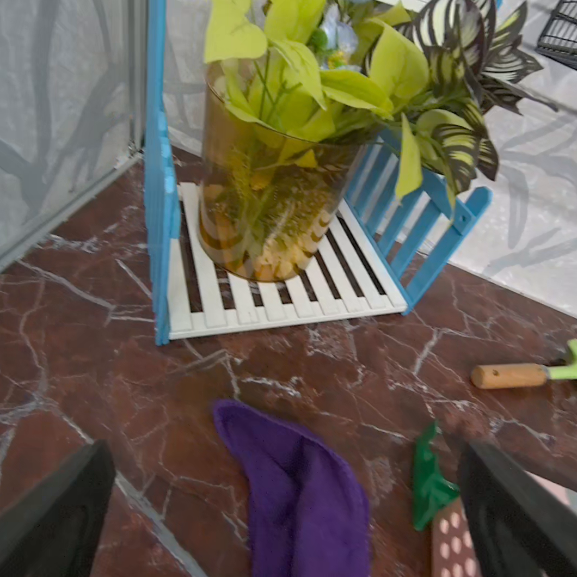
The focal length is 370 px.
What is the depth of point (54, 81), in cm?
41.1
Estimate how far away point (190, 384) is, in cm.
31.9
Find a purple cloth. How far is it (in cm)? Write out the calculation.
Location: (309, 507)
Edges: (249, 502), (355, 477)
Span in the image = √((355 - 249)² + (502 - 477)²) = 109 px
True span ≈ 7.9 cm
Distance = focal length · true span / span in the image = 370 · 7.9 / 109 = 26.8 cm
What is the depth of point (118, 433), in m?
0.279
